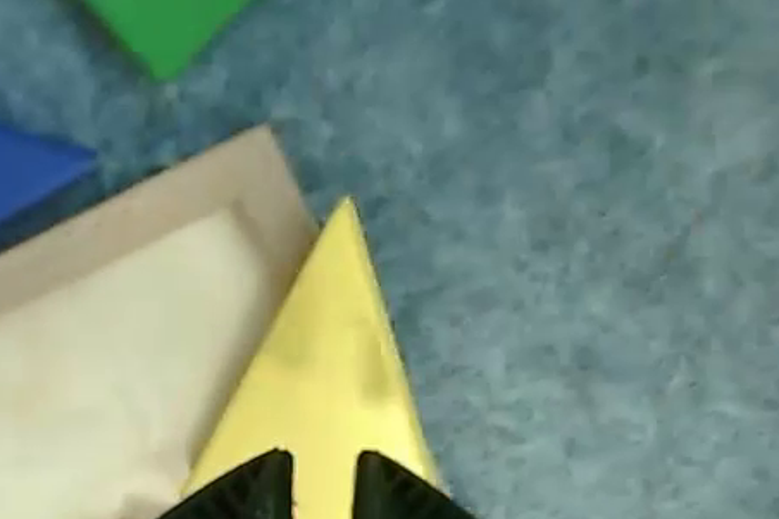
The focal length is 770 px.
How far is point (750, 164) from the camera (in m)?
0.139
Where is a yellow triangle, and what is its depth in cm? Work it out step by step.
Location: (323, 392)
Endpoints: (260, 348), (421, 435)
Apparent size = sqrt((421 - 260)^2 + (435 - 348)^2) = 183 px
Actual size: about 3.5 cm
Distance from the camera = focal length * actual size / apparent size = 770 * 3.5 / 183 = 14.7 cm
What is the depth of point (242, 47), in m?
0.130
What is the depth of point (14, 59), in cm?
13.0
